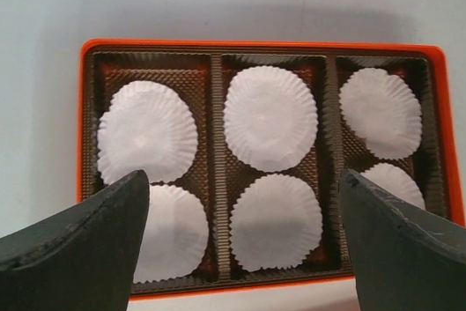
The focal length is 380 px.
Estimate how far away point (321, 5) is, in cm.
39.6
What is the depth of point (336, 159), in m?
0.33
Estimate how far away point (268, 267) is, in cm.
32.3
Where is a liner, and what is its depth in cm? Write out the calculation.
Pixel: (194, 67)
Endpoints: (270, 43), (270, 284)
Apparent span = 284 - 43 = 241 px
Actual span ≈ 20.0 cm
Depth = focal length * actual span / apparent span = 380 * 20.0 / 241 = 31.5 cm
